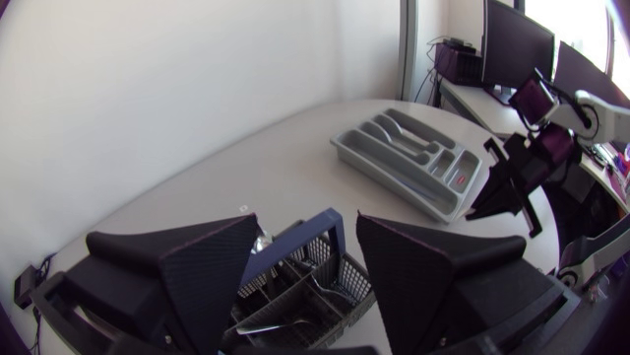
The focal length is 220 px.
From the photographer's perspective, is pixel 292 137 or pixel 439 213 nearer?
pixel 439 213

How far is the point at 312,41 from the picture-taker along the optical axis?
2.420ft

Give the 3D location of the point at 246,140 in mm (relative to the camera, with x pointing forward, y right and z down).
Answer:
(715, -194, -67)

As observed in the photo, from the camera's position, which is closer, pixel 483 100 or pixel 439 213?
pixel 439 213

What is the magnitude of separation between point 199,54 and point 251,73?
0.18m

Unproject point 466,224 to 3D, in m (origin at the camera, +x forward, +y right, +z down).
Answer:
(0.383, 0.351, 0.139)

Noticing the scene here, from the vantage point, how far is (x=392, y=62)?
1.10 m

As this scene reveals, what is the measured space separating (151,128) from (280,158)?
1.274 feet

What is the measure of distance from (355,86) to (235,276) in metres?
1.03

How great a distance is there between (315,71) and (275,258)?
769 millimetres

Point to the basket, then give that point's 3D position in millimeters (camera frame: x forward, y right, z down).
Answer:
[294, 295], at (241, -13, 166)

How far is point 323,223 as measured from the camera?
0.648ft

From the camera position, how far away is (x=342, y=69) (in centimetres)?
89.3

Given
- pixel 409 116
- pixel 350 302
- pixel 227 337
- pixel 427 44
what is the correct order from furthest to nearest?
pixel 427 44 > pixel 409 116 > pixel 350 302 > pixel 227 337

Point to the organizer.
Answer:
(413, 157)

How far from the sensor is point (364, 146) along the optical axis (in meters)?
0.59

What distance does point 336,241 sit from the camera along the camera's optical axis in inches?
9.41

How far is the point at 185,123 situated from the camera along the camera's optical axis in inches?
23.00

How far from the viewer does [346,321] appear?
0.20m
